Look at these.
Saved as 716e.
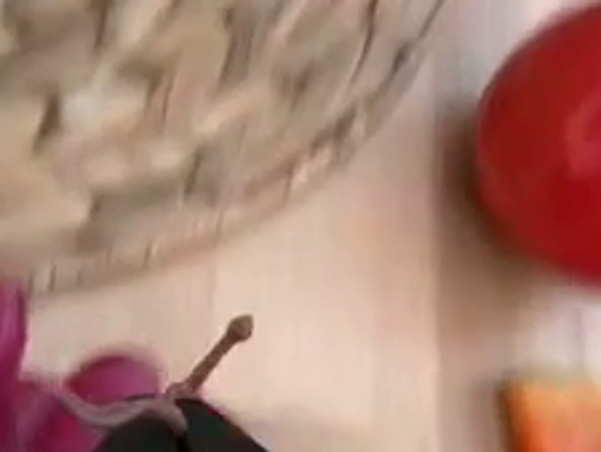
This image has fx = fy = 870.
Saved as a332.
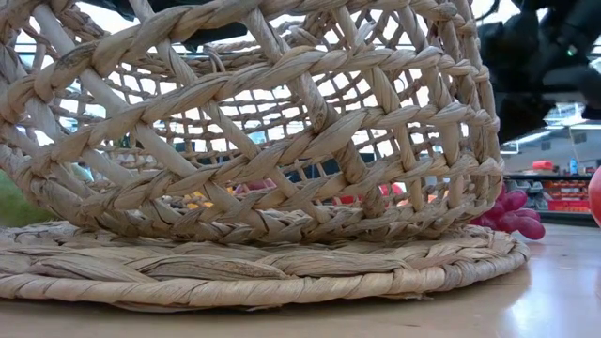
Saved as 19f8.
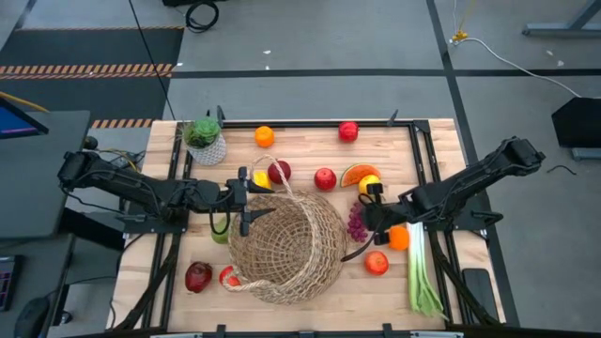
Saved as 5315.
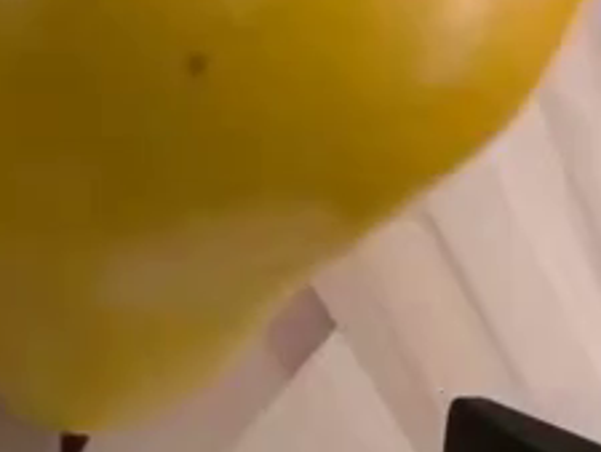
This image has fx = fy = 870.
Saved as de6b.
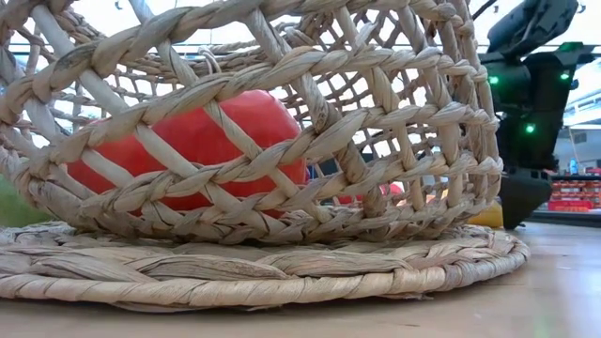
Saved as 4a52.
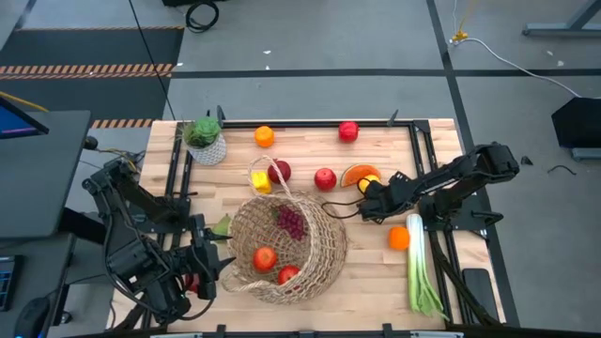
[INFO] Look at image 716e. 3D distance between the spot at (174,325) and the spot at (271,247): 3.4 centimeters
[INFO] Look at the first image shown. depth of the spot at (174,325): 20.2 centimeters
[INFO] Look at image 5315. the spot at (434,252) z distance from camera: 16.1 centimeters
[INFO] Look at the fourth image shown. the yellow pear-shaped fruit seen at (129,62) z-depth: 5.6 centimeters
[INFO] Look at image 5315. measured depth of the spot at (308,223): 6.6 centimeters
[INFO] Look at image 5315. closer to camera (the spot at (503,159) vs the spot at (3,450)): the spot at (3,450)
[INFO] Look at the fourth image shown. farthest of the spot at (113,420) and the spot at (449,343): the spot at (449,343)
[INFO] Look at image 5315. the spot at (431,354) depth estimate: 16.1 centimeters
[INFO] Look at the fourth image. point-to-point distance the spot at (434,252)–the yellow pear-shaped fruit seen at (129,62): 11.2 centimeters
